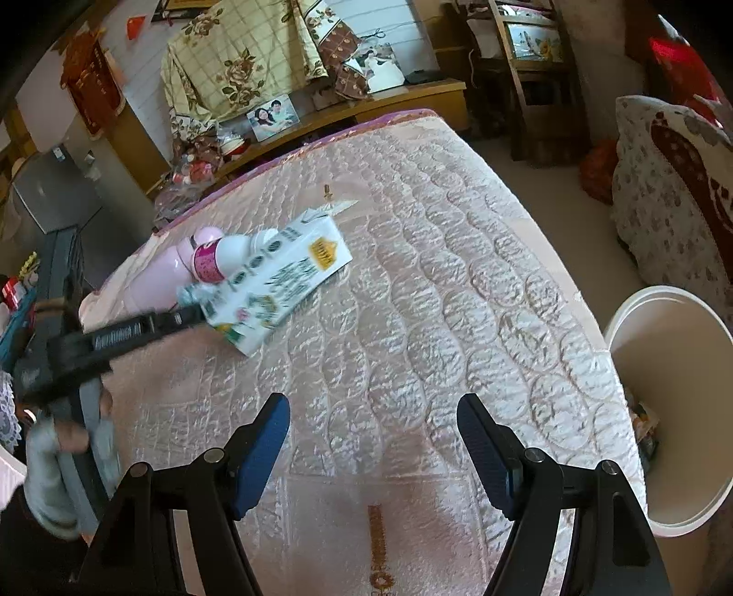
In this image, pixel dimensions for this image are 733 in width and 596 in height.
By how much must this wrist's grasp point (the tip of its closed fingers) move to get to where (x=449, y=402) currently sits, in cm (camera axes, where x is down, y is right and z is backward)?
(0.3, 4.1, -1.1)

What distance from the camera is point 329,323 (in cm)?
20.2

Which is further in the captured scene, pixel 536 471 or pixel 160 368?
pixel 160 368

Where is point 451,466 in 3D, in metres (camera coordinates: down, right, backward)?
(0.067, 0.040, -0.121)

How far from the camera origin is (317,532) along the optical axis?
0.390ft

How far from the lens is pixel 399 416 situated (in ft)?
0.48

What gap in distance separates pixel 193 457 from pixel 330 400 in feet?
0.42

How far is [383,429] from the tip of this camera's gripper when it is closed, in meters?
0.03

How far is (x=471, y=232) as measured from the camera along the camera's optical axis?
207 millimetres

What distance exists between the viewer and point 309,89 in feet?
3.56

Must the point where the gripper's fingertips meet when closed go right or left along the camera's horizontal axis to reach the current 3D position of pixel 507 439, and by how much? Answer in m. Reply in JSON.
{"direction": "right", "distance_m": 0.043}

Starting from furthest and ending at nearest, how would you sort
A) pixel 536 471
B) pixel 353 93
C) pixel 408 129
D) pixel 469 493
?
pixel 353 93 → pixel 408 129 → pixel 469 493 → pixel 536 471

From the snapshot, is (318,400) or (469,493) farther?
(318,400)

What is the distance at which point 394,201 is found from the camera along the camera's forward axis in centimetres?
27.2

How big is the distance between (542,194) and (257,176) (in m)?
0.99

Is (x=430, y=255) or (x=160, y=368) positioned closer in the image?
(x=430, y=255)

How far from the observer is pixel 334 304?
0.695 feet

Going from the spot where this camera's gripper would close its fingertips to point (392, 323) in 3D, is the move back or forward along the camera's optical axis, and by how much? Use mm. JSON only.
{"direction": "forward", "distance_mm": 53}

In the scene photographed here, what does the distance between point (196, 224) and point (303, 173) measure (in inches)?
11.30

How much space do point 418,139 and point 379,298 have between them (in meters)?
0.33

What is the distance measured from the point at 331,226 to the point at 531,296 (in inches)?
5.85

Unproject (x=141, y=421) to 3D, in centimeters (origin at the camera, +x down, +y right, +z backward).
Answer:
(10.2, -24.5, -21.8)

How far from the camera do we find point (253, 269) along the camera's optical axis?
0.19m

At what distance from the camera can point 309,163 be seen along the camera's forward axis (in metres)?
0.46

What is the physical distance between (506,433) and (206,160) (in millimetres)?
1661

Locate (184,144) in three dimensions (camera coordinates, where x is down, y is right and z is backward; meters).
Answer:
(-0.996, -1.015, -1.063)

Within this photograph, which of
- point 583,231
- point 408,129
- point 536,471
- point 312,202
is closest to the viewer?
point 536,471
